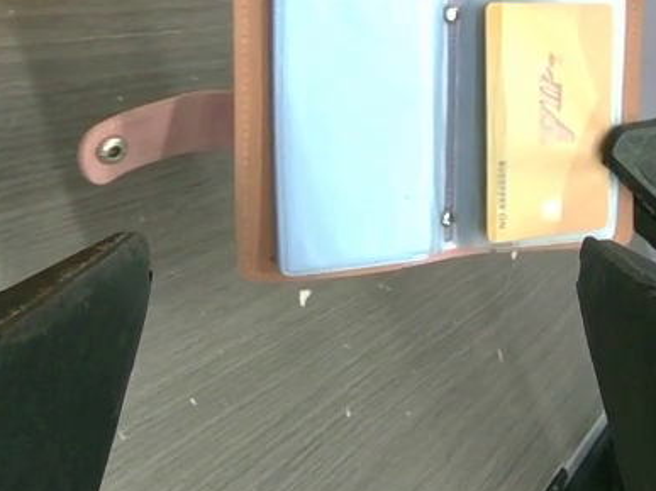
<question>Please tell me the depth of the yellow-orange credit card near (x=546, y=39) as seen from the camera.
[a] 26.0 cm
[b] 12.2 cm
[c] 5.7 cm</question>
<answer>a</answer>
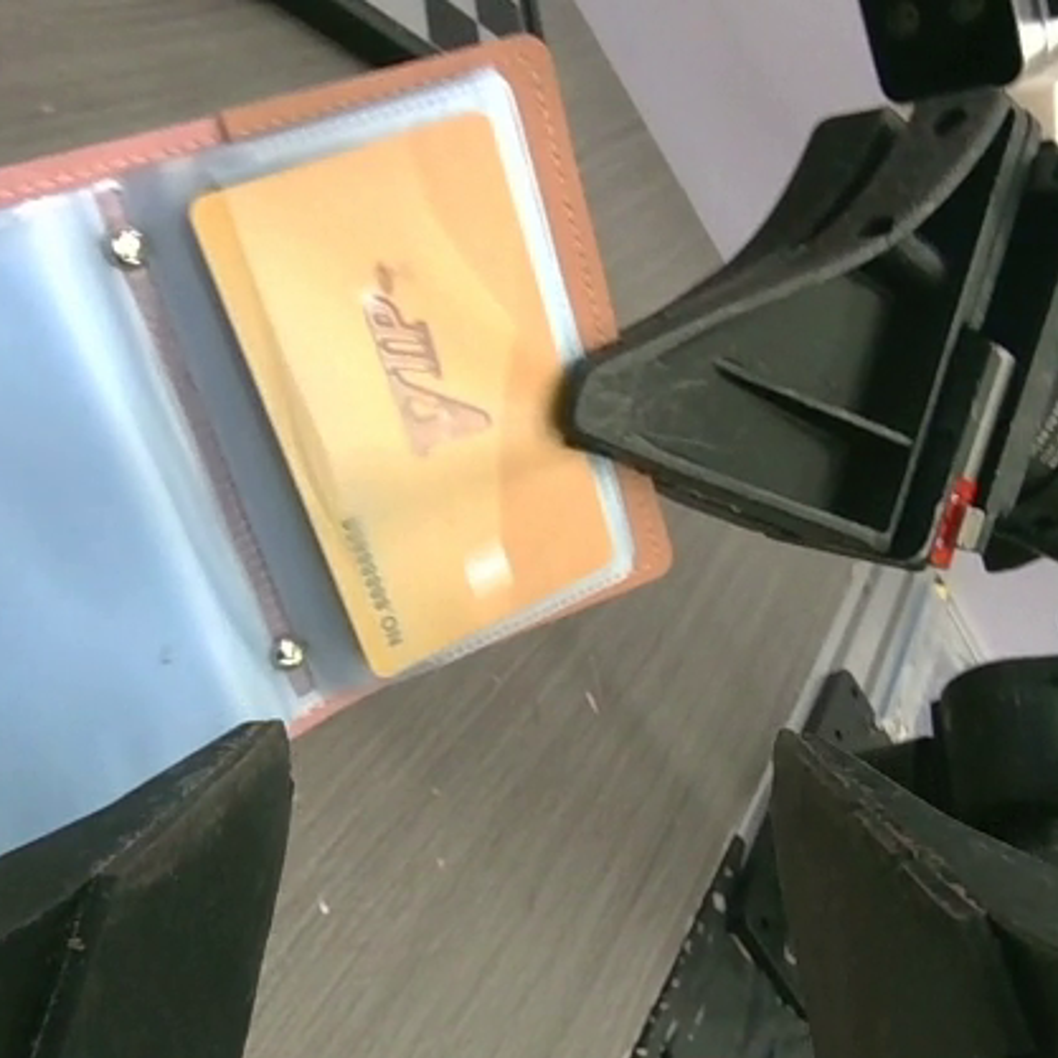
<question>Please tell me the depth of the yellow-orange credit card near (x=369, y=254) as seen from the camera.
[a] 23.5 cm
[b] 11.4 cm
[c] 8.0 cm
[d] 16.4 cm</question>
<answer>d</answer>
